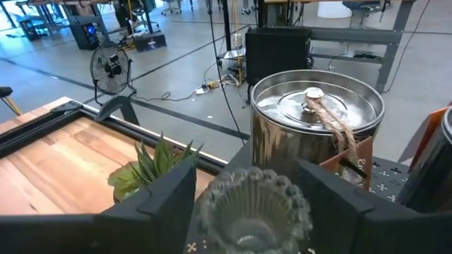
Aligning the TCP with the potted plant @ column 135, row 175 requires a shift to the left.
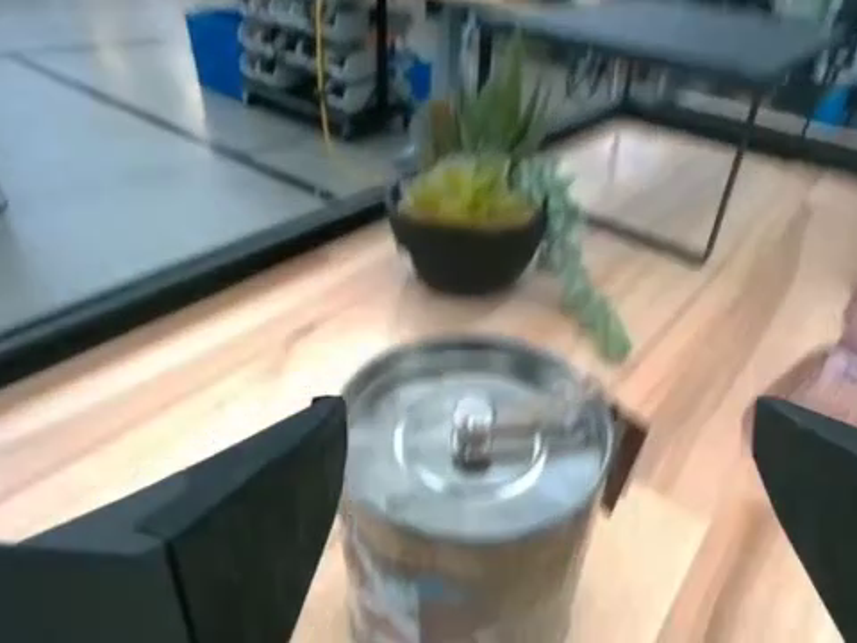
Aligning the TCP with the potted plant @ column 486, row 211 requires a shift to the left.
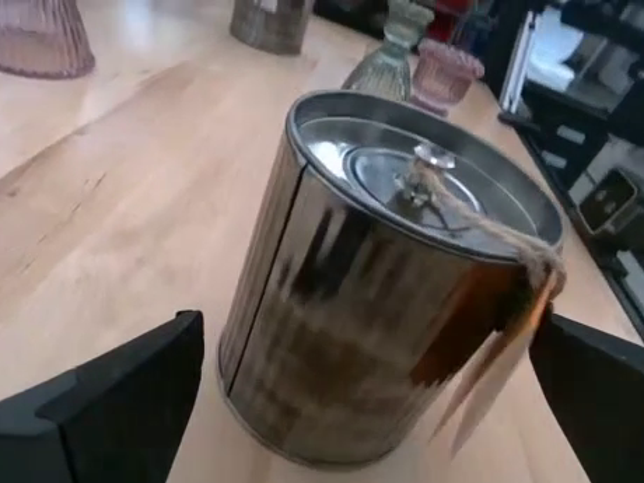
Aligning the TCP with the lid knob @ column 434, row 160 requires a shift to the right.
